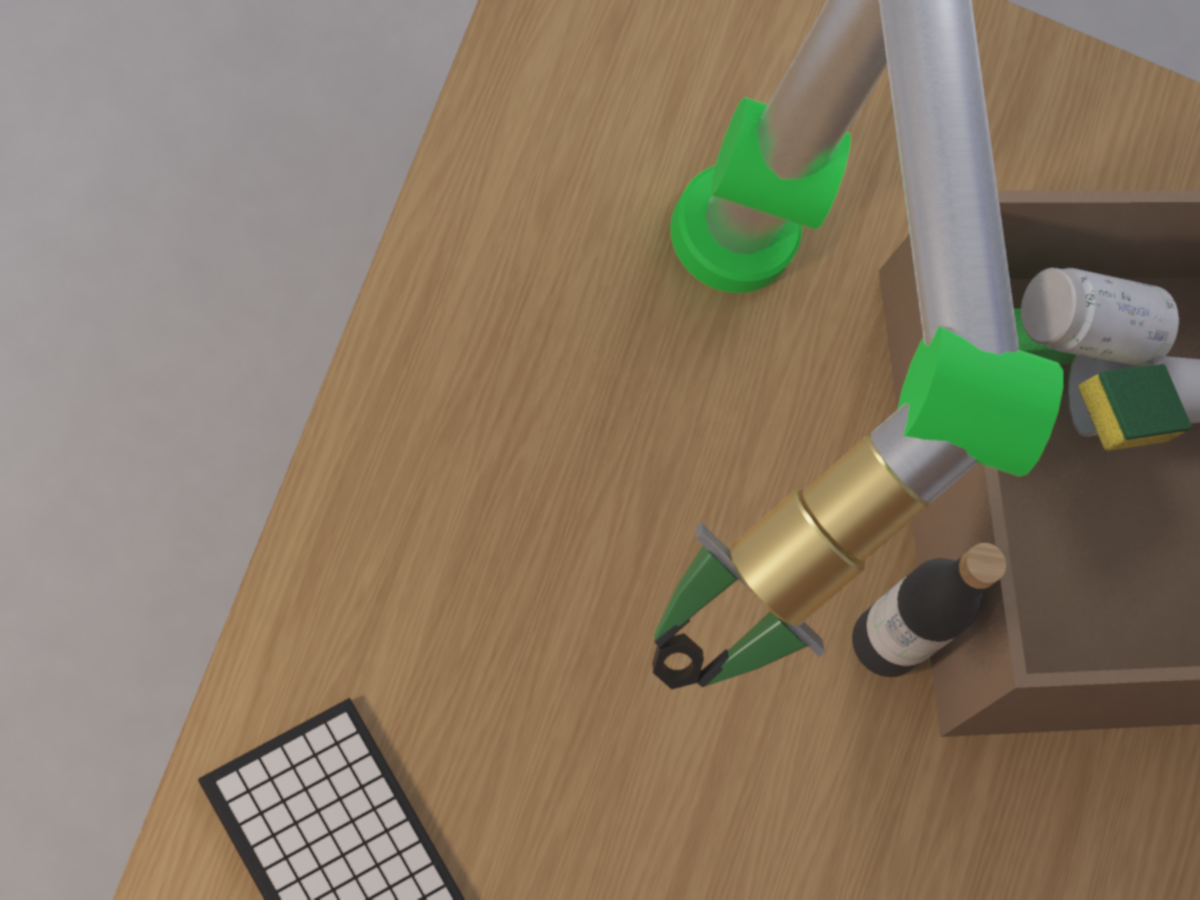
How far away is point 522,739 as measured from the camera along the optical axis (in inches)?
85.94

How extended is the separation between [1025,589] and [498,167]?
55.4 centimetres

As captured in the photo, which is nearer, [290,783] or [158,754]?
[290,783]

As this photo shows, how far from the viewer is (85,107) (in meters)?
2.94

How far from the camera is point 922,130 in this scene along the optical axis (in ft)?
6.25

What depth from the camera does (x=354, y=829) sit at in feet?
6.94

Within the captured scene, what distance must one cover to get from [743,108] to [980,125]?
0.32 m

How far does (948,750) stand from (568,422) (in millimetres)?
401

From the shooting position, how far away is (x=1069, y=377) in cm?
237.0

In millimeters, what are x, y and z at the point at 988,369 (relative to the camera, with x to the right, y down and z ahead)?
(256, -53, 1867)

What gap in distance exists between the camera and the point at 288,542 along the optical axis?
2.19m

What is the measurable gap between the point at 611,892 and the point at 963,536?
1.270 ft

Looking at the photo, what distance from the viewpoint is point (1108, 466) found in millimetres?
2364

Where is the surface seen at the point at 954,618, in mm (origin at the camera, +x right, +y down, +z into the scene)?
(266, 126, 2121)

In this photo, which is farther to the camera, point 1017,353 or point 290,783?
point 290,783

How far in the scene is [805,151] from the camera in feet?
7.04

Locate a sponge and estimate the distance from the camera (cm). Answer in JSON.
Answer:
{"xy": [1134, 406], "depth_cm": 224.5}

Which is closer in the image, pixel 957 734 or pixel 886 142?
pixel 957 734

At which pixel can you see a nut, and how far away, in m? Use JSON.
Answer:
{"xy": [681, 675], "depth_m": 1.974}
